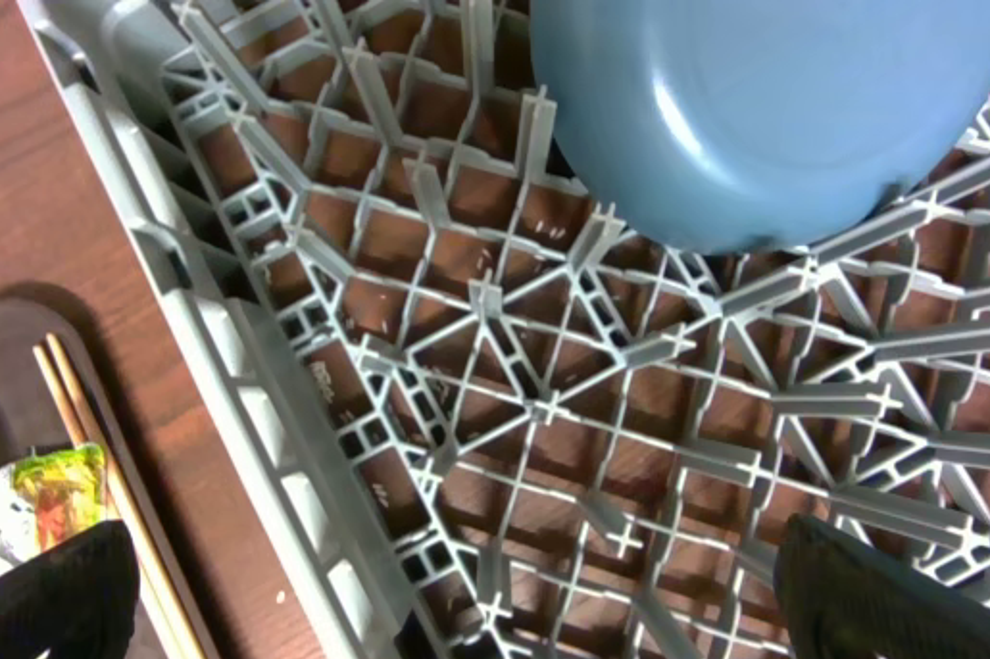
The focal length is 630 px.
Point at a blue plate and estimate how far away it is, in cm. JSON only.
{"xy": [762, 112], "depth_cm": 22.6}
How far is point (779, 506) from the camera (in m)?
0.296
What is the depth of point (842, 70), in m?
0.222
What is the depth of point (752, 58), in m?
0.219
